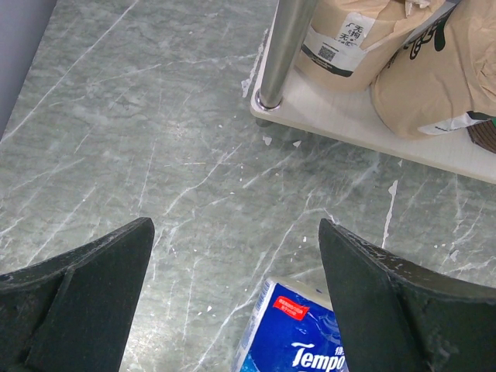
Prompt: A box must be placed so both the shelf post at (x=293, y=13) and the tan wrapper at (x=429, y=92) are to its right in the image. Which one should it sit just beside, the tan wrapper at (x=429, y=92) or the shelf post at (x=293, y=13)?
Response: the shelf post

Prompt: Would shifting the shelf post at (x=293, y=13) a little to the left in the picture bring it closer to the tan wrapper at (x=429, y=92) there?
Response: no

